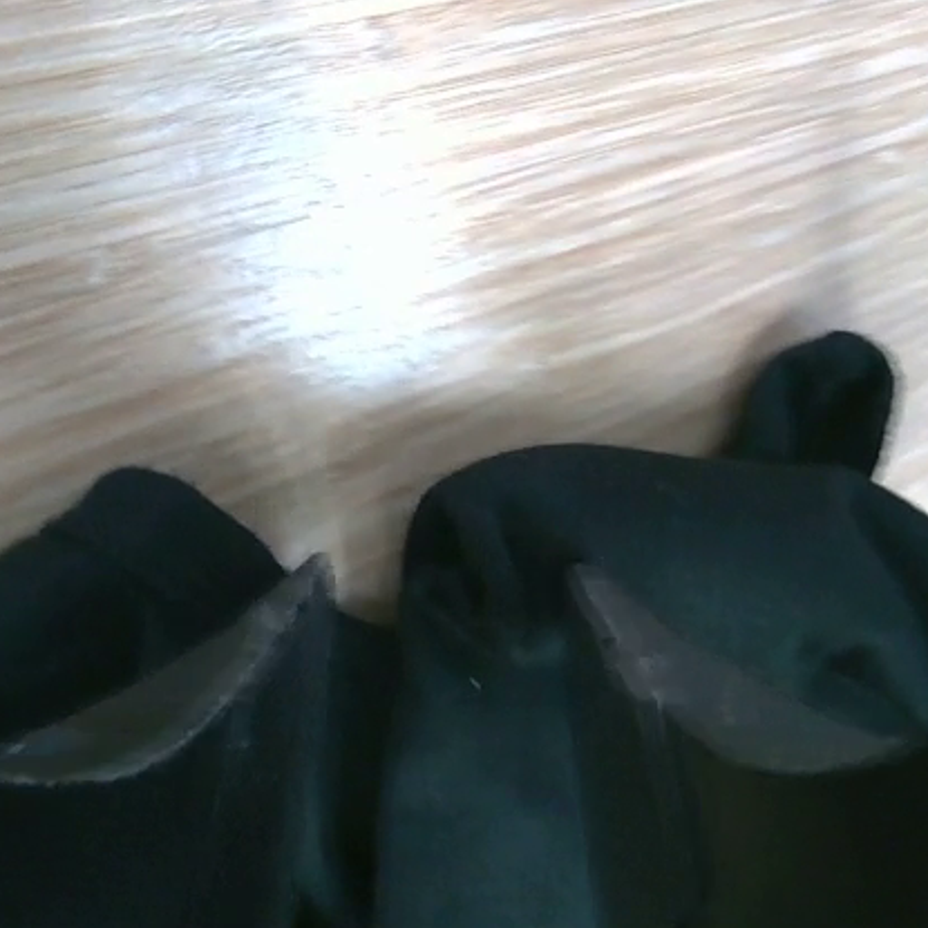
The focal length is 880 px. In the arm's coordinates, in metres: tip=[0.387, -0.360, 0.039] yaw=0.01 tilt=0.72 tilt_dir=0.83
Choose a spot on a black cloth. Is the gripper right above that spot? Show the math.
Black cloth: pixel (441, 810)
Going straight down, the gripper lands at: (409, 536)
Offset right in the image ≈ -0.004 m
Offset up in the image ≈ -0.049 m
Image right, in the arm's axes = (cos(yaw), sin(yaw)) = (cos(0.01), sin(0.01)) = (1.000, 0.010)
Image up, in the arm's axes = (-sin(yaw), cos(yaw)) = (-0.010, 1.000)
Move = offset right × image right + offset up × image up = -0.004 × (1.000, 0.010) + (-0.049) × (-0.010, 1.000) = (-0.004, -0.049) m
Target = tip + move = (0.387, -0.360) + (-0.004, -0.049) = (0.383, -0.409) m
Distance to move = √((-0.004)² + (-0.049)²) = 0.049 m
Lined up (within 0.02 m)? 0.049 ≥ 0.02, so no
